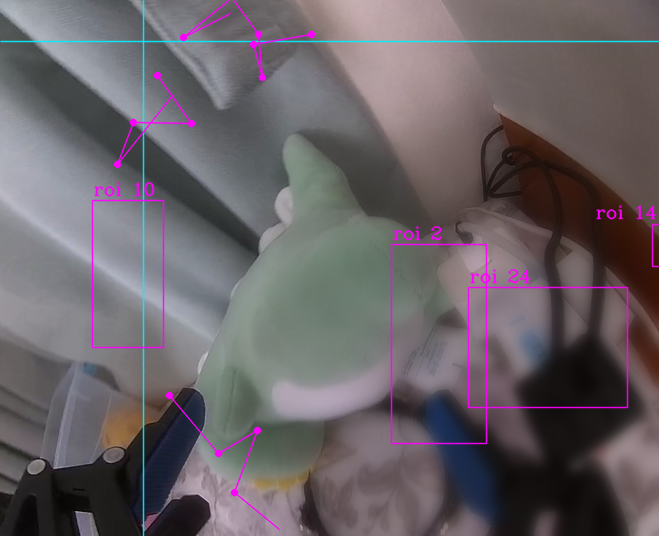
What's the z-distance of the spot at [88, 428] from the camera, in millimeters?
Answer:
Roughly 234 mm.
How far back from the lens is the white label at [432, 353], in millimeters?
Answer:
Roughly 193 mm.
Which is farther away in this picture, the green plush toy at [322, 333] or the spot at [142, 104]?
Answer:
The spot at [142, 104].
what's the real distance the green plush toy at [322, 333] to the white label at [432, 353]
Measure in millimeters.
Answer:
Roughly 117 mm.
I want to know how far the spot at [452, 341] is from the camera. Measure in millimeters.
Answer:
Roughly 192 mm.
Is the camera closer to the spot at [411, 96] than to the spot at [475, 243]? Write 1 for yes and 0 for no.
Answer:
0
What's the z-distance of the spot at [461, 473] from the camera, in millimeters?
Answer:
Roughly 72 mm.
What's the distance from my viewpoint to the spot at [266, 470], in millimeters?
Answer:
Roughly 149 mm.
